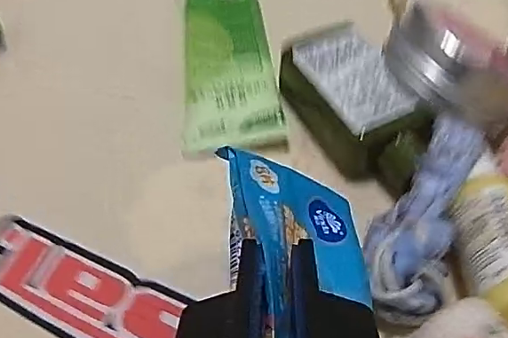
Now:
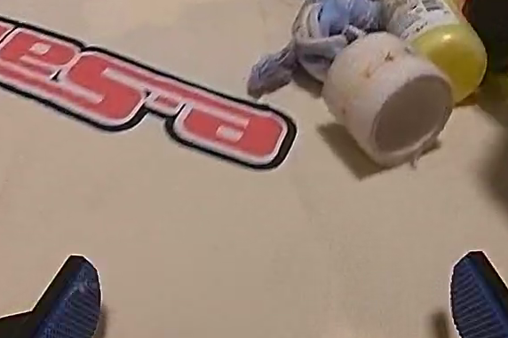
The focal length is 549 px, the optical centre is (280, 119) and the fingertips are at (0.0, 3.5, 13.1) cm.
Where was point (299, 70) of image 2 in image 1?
[375, 324]
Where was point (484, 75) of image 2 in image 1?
out of view
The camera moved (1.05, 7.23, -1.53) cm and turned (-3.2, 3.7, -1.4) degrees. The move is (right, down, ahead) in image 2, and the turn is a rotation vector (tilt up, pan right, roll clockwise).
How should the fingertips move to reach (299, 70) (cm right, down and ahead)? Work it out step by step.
Match in image 1: (375, 324)
Lens distortion: large, but it mostly cancels out here
Without the rotation = (375, 324) rotated by (3.2, -3.7, 1.4) degrees = (333, 290)
Shift in y = 290 - 70 = 220 px
Pixels from centre = 290 - 119 = 171 px
Depth = (focal length × move down - pixels from centre × move ahead) / shift = (549 × 7.23 - 171 × (-1.53)) / 220 = (3969.27 - (-261.63)) / 220 = 4230.9 / 220 = 19.2 cm
Right of the camera = (x - centre x) × depth / focal length = (299 - 280) × 19.2 / 549 = 0.7 cm
Down from the camera = (y - centre y) × depth / focal length = (70 - 119) × 19.2 / 549 = -1.7 cm
From the fingertips = (right, down, depth) - fingertips = (0.7, -1.7, 19.2) - (0.0, 3.5, 13.1) = (0.7, -5.2, 6.1) cm
Would the fingertips close on that exact spot? no
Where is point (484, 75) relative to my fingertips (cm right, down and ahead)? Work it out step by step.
Match in image 1: out of view, so can't triangulate
Depth ≈ 19.5 cm
Right of the camera ≈ 7.6 cm
Down from the camera ≈ -1.6 cm
From the fingertips = (right, down, depth) - fingertips = (7.6, -1.6, 19.5) - (0.0, 3.5, 13.1) = (7.6, -5.1, 6.4) cm
Would the fingertips close on that exact spot? no
